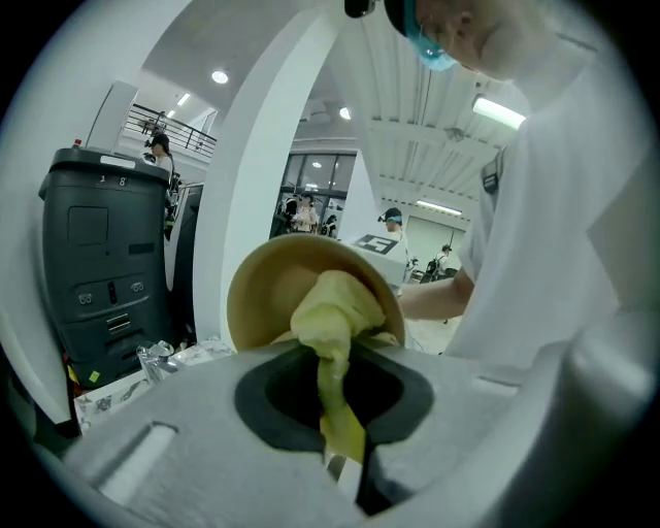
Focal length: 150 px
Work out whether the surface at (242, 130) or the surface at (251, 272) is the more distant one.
the surface at (242, 130)

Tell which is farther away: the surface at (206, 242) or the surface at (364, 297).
the surface at (206, 242)

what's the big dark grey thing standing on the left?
It looks like a large hard-shell case or bin with molded panels on its front.

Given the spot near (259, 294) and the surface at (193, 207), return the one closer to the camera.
the spot near (259, 294)

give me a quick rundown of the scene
A wrist or gripper camera looks out into a bright white indoor space with ceiling lights and several people around. A soft, pale yellow-green item hangs out of a round tan container toward the gripper. A person in a white top is close by on the right.

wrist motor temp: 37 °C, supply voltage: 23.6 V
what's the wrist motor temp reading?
37 °C

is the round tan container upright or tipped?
tipped on its side

